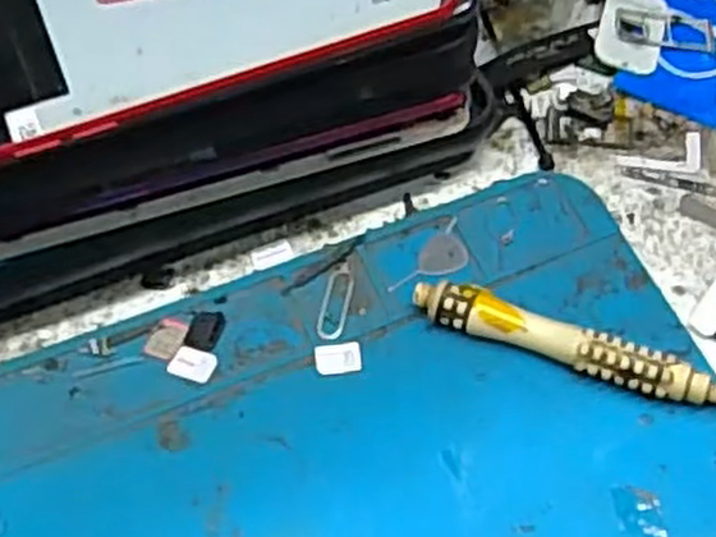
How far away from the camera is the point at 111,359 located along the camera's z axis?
29.0 cm

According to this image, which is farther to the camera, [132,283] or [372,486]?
[132,283]

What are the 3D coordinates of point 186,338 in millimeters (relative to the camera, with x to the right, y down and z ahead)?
(-46, 20, 290)

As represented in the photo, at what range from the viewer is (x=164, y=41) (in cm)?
24.8

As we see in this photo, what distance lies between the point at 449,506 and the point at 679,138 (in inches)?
6.04

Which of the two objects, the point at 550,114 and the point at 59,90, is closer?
the point at 59,90

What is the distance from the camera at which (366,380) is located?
277 millimetres

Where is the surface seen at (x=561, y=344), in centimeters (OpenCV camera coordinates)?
(5.9, 2.2, 26.3)

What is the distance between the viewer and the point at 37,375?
29.0cm

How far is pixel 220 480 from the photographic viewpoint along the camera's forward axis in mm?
265

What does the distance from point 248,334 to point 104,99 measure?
82mm

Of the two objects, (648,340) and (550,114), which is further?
(550,114)

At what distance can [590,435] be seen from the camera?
0.848 feet

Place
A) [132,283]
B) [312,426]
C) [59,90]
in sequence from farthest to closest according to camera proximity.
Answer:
1. [132,283]
2. [312,426]
3. [59,90]

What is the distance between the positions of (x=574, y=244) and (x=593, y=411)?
0.188ft

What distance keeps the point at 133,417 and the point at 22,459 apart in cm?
2.9

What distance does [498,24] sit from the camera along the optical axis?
351 mm

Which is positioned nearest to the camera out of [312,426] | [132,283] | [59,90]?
[59,90]

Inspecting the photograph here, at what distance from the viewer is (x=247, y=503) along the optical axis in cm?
26.1

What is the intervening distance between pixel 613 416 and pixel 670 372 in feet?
0.068

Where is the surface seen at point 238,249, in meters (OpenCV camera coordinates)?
(-0.034, -0.006, 0.308)

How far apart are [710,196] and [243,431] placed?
0.165 meters

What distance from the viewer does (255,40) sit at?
24.6 centimetres
